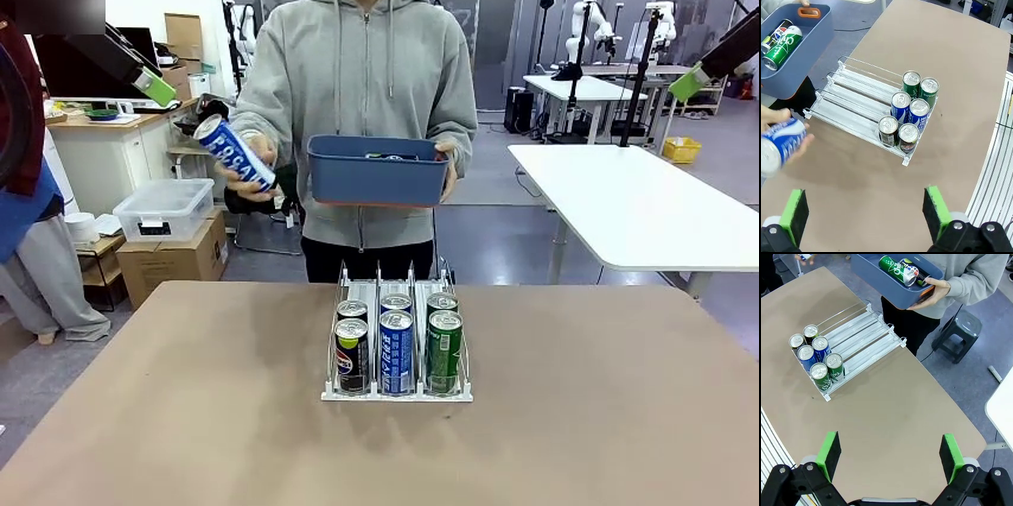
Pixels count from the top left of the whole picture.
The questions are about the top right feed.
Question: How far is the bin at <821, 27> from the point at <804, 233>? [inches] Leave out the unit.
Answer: 23.0

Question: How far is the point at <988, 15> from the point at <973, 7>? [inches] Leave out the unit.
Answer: 7.9

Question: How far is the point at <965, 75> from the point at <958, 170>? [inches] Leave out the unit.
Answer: 14.0

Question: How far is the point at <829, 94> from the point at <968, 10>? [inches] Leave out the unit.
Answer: 63.3

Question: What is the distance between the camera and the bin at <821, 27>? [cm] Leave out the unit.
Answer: 50.7

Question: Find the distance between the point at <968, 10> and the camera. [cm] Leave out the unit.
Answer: 168.0

